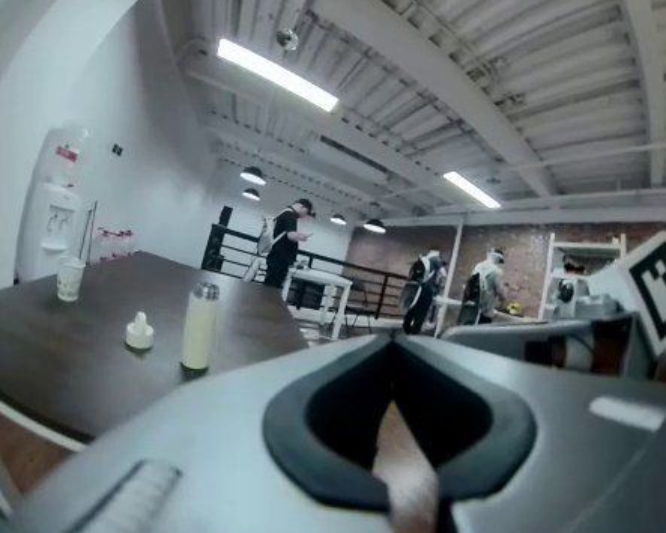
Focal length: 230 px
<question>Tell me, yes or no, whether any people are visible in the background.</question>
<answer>Yes, there are people.</answer>
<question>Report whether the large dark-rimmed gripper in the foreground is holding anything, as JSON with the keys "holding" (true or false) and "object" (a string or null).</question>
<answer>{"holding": false, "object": null}</answer>
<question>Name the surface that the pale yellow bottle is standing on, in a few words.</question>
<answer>A dark brown tabletop</answer>
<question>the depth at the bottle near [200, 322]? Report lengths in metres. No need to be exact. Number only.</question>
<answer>0.4</answer>
